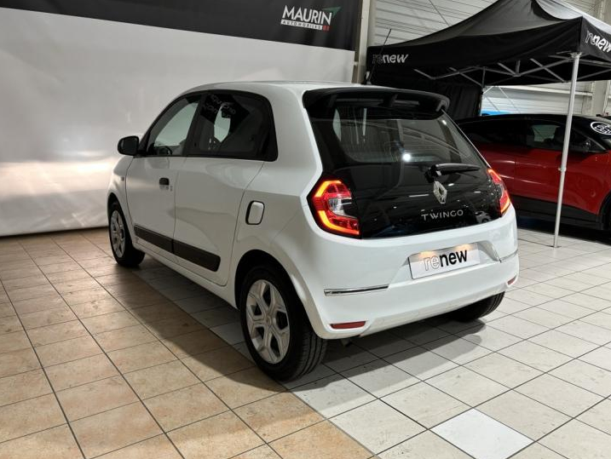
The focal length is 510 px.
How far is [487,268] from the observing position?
8.70ft

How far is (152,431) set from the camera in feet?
7.13

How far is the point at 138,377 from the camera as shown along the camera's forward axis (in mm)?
2631

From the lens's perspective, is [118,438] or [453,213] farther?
[453,213]

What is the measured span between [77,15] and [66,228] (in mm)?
2374

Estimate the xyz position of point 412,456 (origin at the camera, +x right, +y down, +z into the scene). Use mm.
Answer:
(419, 895, 2027)

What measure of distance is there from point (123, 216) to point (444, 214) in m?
2.75

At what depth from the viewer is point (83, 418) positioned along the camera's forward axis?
2.27 metres

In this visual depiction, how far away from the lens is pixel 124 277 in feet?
14.1

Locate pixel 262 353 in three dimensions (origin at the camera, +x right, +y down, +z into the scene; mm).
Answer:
(-219, 639, 2648)

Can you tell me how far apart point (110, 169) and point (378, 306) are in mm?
4801

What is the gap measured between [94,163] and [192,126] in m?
3.27

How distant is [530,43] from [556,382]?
3.82 metres

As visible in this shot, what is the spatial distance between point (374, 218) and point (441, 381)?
98 centimetres

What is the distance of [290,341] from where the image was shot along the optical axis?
7.97 ft

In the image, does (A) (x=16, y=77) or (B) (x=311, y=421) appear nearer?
(B) (x=311, y=421)

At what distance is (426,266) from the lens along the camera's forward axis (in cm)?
240

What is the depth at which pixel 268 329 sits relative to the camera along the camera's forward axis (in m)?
2.57

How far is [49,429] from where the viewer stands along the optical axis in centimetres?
219

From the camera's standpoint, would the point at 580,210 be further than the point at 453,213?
Yes

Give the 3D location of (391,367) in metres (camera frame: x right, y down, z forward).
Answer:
(0.46, 0.74, 2.77)

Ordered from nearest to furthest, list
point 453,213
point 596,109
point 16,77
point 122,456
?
point 122,456 → point 453,213 → point 16,77 → point 596,109

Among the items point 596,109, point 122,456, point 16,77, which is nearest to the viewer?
point 122,456
